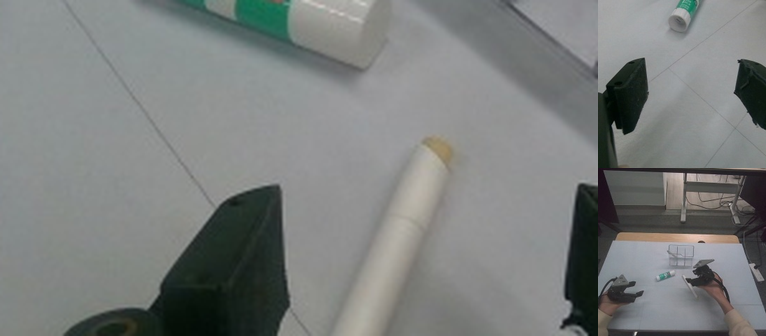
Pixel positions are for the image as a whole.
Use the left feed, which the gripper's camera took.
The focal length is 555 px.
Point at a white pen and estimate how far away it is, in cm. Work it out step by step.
Location: (370, 311)
Endpoints: (340, 315), (383, 335)
Apparent span = sqrt((383 - 340)^2 + (335 - 315)^2) = 47 px
Actual span: about 1.2 cm
Depth = focal length * actual span / apparent span = 555 * 1.2 / 47 = 14.2 cm
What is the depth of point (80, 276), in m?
0.16
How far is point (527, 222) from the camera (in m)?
0.16
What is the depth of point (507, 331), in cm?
14.8
